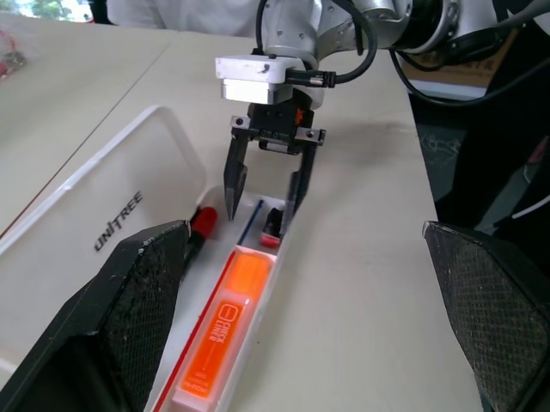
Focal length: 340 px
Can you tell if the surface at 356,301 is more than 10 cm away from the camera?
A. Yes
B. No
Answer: A
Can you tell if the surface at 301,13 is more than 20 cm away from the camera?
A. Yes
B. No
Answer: A
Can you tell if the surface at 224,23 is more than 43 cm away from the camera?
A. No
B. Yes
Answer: B
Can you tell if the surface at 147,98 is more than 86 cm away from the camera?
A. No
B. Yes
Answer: A
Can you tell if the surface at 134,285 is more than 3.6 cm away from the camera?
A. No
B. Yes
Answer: B
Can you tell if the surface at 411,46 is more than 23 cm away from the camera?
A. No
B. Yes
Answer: B
